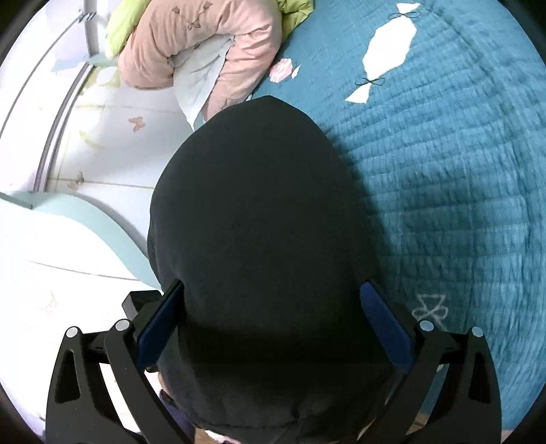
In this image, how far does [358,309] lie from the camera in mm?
101

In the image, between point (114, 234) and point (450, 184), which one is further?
point (114, 234)

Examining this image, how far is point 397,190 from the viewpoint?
0.507ft

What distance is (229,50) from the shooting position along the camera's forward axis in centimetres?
35.3

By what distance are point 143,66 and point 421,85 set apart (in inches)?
25.38

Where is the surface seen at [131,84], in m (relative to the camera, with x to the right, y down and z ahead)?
(-0.465, -0.450, 0.460)

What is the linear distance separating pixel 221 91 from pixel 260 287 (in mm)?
542

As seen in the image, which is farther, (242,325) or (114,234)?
(114,234)

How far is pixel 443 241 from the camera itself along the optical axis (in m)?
0.113

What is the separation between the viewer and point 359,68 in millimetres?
188

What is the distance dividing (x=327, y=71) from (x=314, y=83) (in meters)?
0.030

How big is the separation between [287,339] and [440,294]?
11.1cm

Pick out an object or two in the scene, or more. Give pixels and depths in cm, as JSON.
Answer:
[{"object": "pink quilt", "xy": [250, 56], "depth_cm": 33.9}, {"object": "teal quilted bedspread", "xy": [443, 188], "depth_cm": 11.6}]

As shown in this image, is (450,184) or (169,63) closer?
(450,184)

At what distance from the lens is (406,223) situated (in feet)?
0.471

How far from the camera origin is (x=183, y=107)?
55.4 cm

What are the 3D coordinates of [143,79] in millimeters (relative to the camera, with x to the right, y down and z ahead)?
(-398, -438, 441)

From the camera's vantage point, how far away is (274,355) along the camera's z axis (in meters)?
0.090
